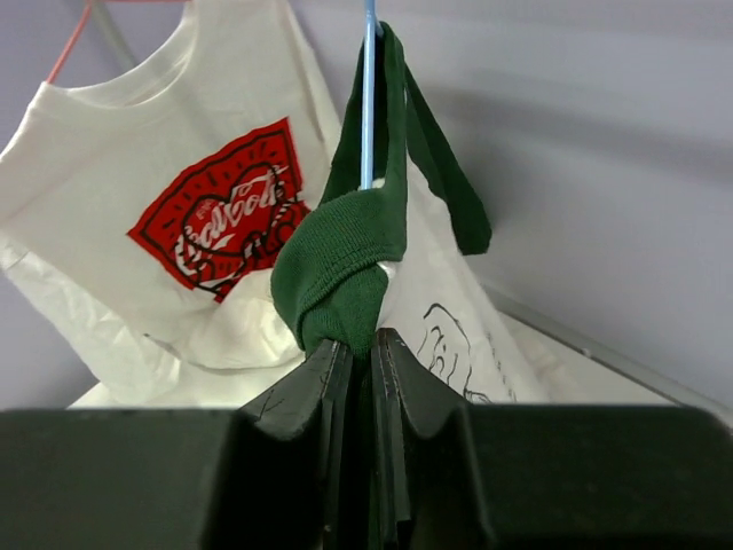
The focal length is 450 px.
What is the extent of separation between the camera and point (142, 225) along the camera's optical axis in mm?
515

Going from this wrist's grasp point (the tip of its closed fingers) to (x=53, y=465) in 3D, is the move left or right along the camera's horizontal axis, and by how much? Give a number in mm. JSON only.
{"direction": "left", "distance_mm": 22}

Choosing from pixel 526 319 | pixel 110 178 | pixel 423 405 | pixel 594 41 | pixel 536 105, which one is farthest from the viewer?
pixel 526 319

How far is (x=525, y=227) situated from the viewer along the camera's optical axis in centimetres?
52.5

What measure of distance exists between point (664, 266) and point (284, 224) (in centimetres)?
49.1

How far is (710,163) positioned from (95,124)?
1.763ft

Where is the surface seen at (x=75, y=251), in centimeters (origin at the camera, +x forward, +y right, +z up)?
(46.1, -29.7, 2.2)

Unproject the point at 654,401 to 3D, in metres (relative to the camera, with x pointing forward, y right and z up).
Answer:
(0.487, 0.319, -0.140)

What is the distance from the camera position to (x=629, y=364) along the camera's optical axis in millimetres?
527

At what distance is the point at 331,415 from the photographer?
81mm

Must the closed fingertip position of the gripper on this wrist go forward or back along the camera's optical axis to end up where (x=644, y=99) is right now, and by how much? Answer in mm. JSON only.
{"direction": "forward", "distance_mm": 199}

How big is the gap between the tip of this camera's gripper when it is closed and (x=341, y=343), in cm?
2.8

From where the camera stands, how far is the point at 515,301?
61.4 centimetres

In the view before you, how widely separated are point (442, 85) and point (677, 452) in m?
0.495

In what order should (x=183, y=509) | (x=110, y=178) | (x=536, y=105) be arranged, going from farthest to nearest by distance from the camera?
(x=110, y=178) > (x=536, y=105) > (x=183, y=509)

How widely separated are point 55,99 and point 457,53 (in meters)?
0.373

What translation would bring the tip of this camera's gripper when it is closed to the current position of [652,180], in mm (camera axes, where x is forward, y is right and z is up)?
(236, 249, 101)

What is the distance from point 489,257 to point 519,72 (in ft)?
0.845

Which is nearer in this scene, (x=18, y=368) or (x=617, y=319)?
(x=617, y=319)

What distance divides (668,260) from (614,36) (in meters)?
0.213

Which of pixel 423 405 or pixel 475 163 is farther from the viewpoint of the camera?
pixel 475 163

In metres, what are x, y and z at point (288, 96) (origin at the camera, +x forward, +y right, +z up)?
(0.569, -0.094, 0.223)

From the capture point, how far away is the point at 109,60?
1.722ft

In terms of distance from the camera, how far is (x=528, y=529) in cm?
2.8

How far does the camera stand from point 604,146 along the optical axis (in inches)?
15.56

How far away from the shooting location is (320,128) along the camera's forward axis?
0.614 metres

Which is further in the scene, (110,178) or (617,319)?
(617,319)
